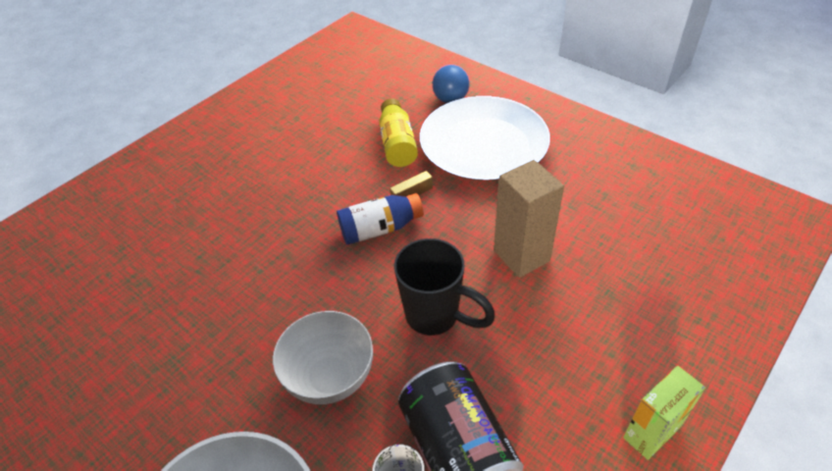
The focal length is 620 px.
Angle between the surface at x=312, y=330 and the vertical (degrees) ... 24
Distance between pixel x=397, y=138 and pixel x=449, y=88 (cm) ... 14
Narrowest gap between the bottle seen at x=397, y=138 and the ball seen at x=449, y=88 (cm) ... 6
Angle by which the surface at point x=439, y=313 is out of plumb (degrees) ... 5
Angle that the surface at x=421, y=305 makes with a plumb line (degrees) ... 4
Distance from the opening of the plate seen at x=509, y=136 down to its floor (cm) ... 2
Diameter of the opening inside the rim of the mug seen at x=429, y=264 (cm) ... 7
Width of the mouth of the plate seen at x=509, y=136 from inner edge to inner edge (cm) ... 18
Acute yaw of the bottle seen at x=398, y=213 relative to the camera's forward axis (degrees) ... 73
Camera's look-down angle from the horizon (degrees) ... 48
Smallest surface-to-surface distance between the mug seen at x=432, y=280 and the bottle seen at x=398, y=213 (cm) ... 9
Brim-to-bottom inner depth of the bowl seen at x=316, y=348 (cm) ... 5
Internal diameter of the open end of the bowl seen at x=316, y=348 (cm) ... 10
